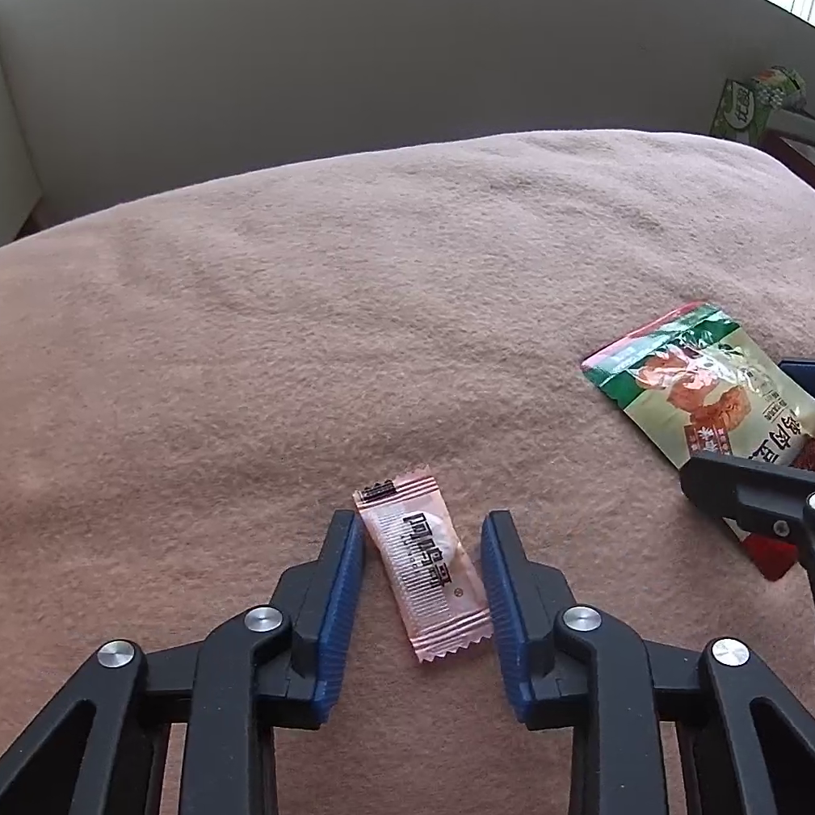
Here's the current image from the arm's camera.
Find which of the green carton at pixel (756, 104) and the pouch at pixel (707, 399) lies farther from the camera. Tell me briefly.
Answer:
Looks like the green carton.
Find which of the grey wall panel at pixel (392, 39) and the small pink candy wrapper at pixel (429, 573) lies farther from the camera. Tell me briefly.
Answer:
Looks like the grey wall panel.
Find the true width of the small pink candy wrapper at pixel (429, 573). Tell me briefly.
Answer:
Approximately 2.0 centimeters.
What is the distance between the camera and the blanket at pixel (312, 314)? Answer in a sentence.
Answer:
Its depth is about 17.0 centimeters.
How much is the distance from the green carton at pixel (756, 104) to the grey wall panel at pixel (392, 39)? Tell me briefly.
Answer:
About 60.8 centimeters, straight-line.
Between the small pink candy wrapper at pixel (429, 573) and the blanket at pixel (312, 314), what's the distance? Tell me briefly.
Answer:
Around 9.8 centimeters, point to point.
